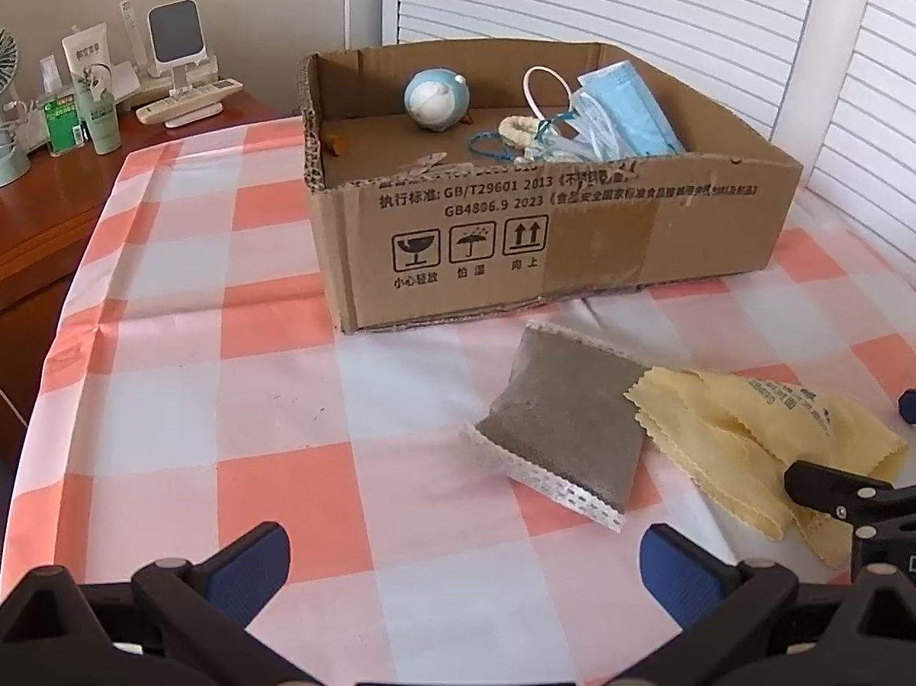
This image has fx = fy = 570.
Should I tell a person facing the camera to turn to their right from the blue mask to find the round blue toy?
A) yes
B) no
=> A) yes
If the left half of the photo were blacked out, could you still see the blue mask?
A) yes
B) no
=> A) yes
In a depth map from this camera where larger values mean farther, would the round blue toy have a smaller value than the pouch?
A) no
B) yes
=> A) no
